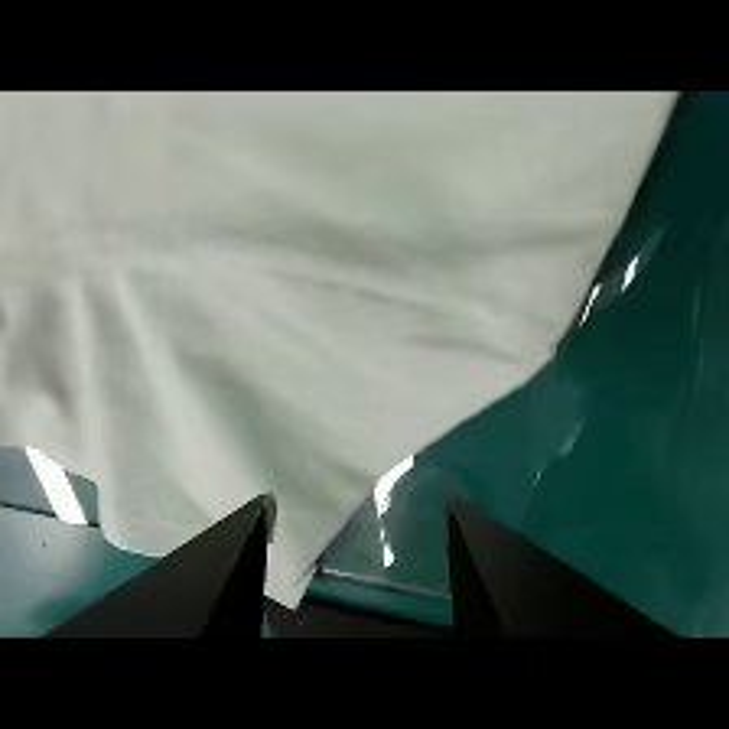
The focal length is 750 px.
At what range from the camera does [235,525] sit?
0.15 metres

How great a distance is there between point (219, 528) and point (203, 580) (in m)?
0.03

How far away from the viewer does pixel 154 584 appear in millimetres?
118

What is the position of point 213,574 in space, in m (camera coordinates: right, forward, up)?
(-0.017, 0.123, -0.028)

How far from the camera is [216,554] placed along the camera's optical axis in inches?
5.16

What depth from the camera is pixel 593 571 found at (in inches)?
11.40

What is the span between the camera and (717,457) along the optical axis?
24.5 centimetres

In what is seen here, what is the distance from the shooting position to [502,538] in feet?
0.48

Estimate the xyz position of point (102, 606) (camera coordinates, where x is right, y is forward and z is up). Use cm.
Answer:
(-3.1, 11.0, -3.0)

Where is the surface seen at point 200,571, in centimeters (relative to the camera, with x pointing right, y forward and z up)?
(-1.9, 12.4, -2.8)

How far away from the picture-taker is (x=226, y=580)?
0.410 ft

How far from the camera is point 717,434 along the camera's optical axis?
240 mm

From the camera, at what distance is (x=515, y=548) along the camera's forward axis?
0.14 m
